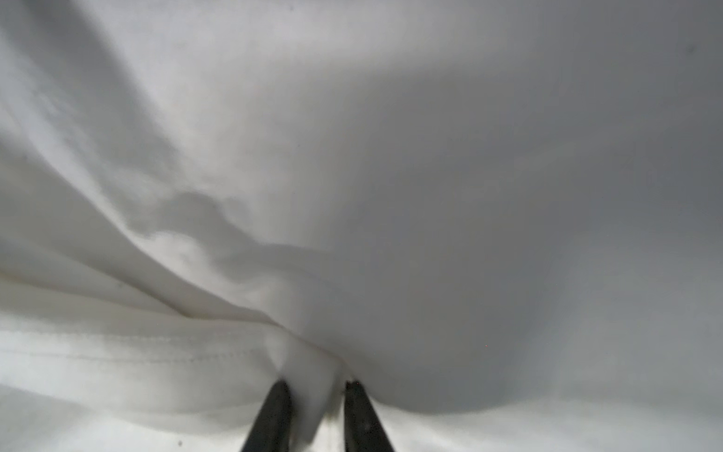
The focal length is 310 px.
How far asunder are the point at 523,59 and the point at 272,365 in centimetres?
11.2

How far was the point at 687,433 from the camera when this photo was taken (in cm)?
9.8

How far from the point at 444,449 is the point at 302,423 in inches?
1.84

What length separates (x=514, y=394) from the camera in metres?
0.102

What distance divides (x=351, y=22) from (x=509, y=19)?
4.3 cm

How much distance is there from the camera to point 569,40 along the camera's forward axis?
9.2 centimetres

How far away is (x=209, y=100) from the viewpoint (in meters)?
0.092

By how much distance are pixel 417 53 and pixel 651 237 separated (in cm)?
7.8

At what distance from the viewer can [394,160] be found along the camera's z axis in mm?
95

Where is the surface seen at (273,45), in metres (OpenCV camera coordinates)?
(-0.026, -0.049, 0.087)

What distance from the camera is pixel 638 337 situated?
0.097 meters

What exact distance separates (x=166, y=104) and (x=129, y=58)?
1.8cm

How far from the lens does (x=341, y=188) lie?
97mm

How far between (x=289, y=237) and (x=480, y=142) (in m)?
0.063

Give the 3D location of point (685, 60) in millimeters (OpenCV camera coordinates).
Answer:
(81, -39, 92)

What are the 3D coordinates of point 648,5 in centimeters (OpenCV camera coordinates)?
(7.2, -5.3, 9.0)

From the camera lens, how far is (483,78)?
9.3 cm

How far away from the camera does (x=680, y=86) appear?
0.302 ft
